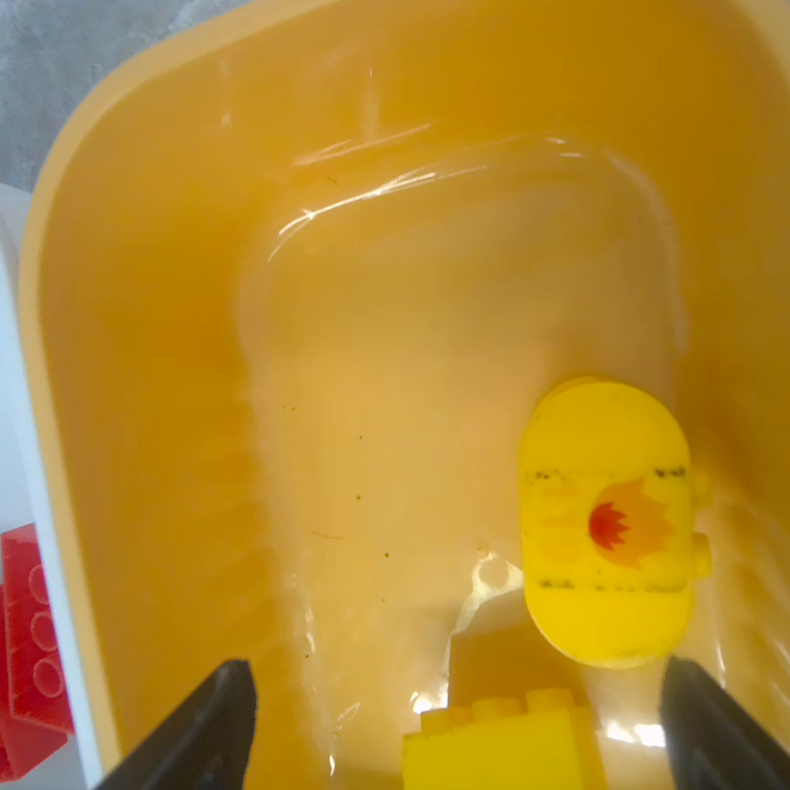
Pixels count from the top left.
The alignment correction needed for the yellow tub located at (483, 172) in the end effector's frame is 0.009 metres right and 0.073 metres up.
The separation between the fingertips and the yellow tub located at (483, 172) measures 0.122 metres.
